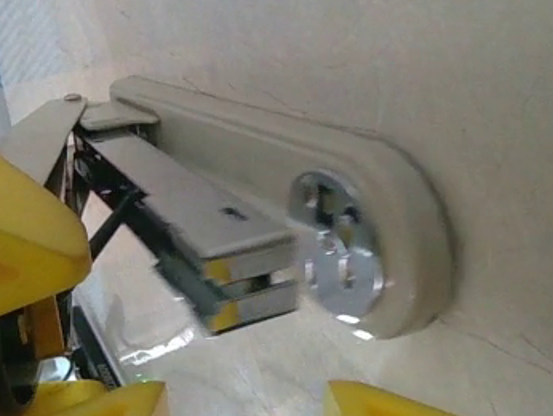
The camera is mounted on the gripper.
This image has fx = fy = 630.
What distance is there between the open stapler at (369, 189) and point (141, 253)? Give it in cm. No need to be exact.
Roughly 19 cm.
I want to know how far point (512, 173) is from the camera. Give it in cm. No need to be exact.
Estimated at 9 cm.
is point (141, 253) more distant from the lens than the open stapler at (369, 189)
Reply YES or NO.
YES
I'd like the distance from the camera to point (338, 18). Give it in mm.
The camera is 113 mm from point (338, 18).
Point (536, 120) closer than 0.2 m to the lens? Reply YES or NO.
YES
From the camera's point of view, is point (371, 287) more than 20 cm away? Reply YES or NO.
NO
